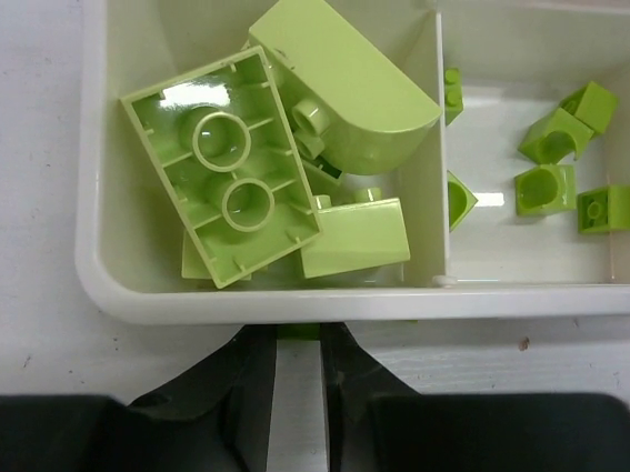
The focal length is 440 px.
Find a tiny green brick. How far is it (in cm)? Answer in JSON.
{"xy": [592, 104], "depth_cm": 15.6}
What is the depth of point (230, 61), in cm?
9.7
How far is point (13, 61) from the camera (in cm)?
15.0
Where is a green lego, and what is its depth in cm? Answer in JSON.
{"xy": [612, 208], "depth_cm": 15.5}
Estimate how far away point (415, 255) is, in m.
0.137
